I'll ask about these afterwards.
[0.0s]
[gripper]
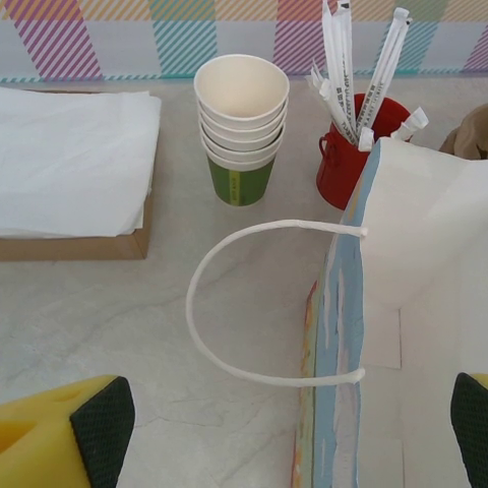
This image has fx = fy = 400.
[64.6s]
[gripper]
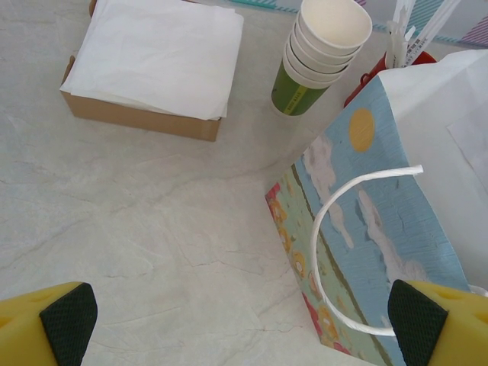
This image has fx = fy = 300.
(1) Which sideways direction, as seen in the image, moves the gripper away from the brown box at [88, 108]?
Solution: right
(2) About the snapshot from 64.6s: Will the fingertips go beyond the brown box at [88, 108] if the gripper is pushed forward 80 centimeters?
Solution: yes
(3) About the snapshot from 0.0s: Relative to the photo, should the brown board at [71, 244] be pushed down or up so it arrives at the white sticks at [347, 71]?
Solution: up
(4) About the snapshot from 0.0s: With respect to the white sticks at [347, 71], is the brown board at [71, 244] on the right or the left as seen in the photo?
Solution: left
